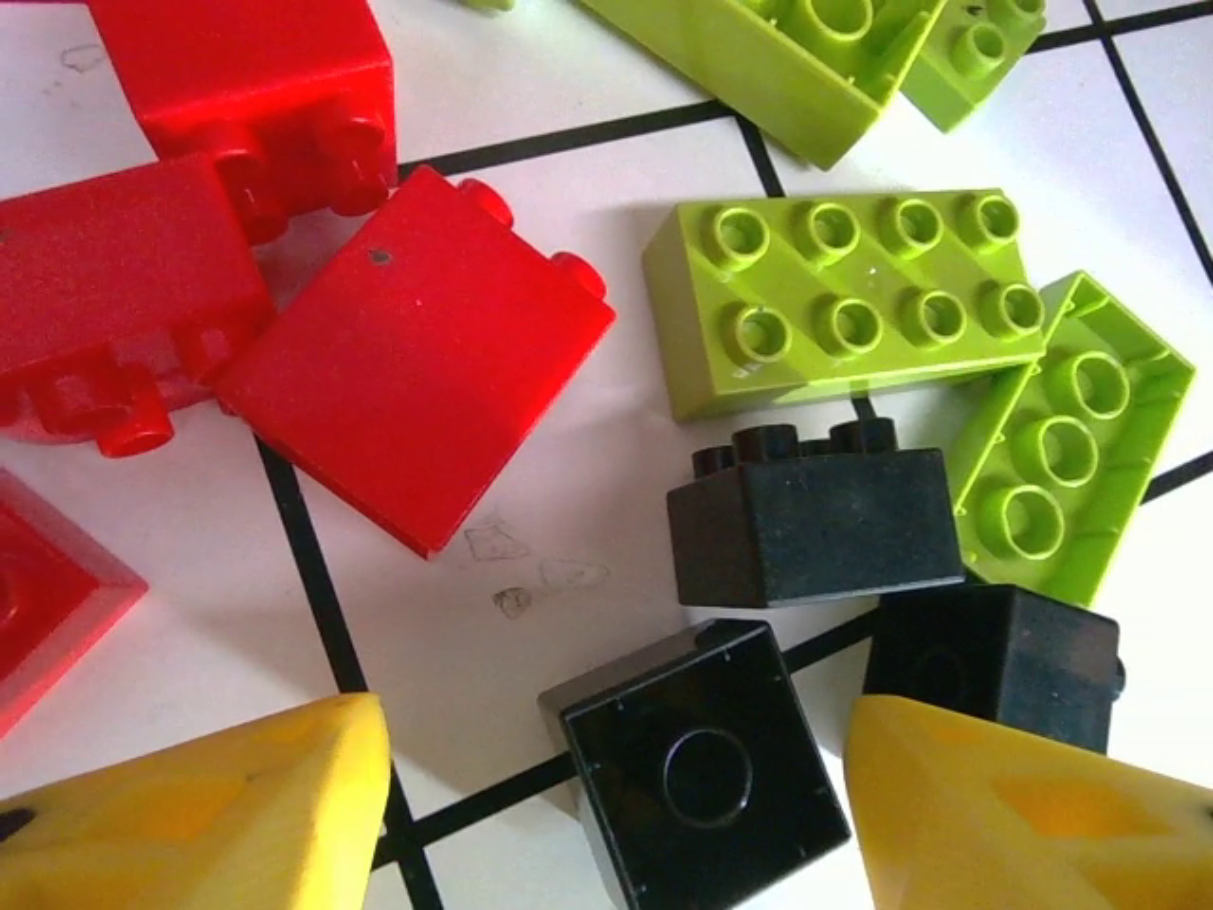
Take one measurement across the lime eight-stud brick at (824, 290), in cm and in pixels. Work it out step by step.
True size ≈ 6.6 cm
Opposite edges: (654, 317), (1022, 259)
Apparent size = √((1022 − 654)² + (317 − 259)²) = 373 px
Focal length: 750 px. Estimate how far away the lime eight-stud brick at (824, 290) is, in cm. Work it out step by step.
Depth = focal length × true size / apparent size = 750 × 6.6 / 373 = 13.3 cm
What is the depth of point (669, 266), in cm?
12.2
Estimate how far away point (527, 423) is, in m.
0.09
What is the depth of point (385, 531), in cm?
10.5
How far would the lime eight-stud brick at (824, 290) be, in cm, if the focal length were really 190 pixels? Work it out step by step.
Depth = focal length × true size / apparent size = 190 × 6.6 / 373 = 3.4 cm
